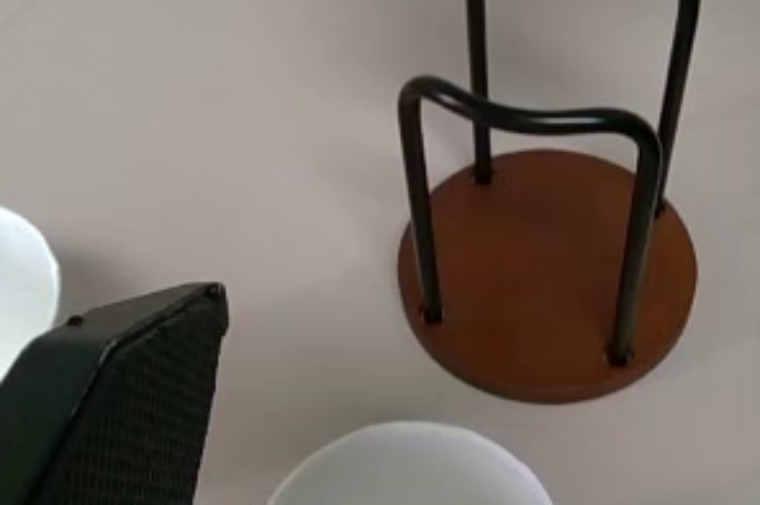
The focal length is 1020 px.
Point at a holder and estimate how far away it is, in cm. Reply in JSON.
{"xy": [535, 224], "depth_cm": 36.8}
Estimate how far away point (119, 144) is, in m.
0.411
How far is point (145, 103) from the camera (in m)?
0.423
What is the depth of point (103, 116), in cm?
42.0
